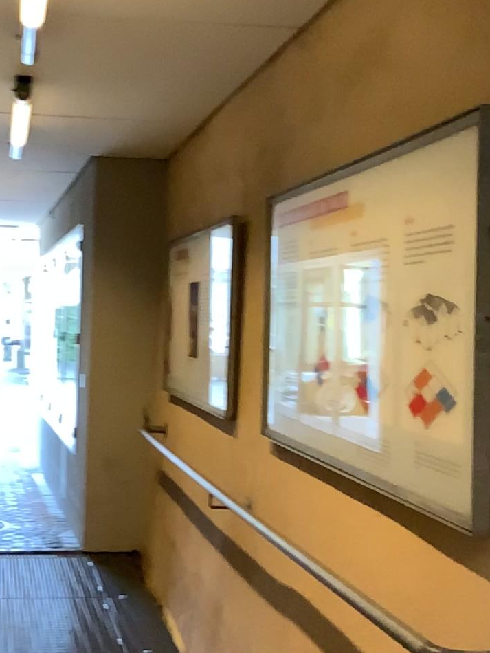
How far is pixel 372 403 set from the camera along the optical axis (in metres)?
2.97

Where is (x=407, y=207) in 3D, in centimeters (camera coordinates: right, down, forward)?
(40, -29, 274)

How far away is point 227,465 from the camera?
4817mm

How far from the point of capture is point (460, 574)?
248 cm

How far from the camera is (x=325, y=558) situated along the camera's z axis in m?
3.35

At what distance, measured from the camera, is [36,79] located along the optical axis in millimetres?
4638

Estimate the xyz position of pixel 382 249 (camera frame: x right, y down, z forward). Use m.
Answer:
(0.35, -0.20, 2.90)

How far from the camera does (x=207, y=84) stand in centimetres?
488

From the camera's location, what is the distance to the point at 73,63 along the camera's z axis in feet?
14.5

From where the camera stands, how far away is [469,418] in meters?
2.35

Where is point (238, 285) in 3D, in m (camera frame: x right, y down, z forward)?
(-0.03, -0.18, 4.69)

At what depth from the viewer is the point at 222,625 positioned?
181 inches
